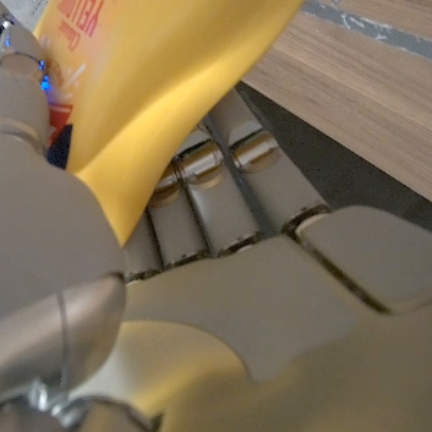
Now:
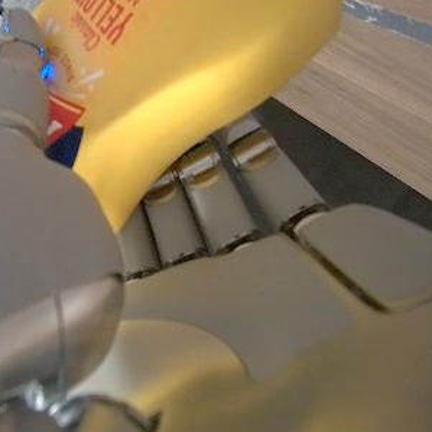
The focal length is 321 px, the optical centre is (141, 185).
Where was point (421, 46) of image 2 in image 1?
[429, 63]
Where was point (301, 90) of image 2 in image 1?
[311, 100]
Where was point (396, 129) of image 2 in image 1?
[406, 140]
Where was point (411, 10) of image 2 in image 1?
[418, 30]
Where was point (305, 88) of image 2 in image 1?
[315, 99]
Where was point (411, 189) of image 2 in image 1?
[422, 198]
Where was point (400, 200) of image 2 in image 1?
[412, 208]
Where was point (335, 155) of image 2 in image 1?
[346, 164]
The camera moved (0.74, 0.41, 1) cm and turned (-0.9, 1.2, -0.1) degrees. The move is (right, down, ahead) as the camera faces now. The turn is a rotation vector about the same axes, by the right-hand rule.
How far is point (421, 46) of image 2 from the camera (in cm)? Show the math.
Match in image 1: (429, 63)
Lens distortion: small, but non-square pixels can throw off triangulation
Depth by eye: about 20.2 cm
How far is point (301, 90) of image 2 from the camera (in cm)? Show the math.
Match in image 1: (311, 100)
Lens distortion: small, but non-square pixels can throw off triangulation
Depth by eye: about 39.9 cm
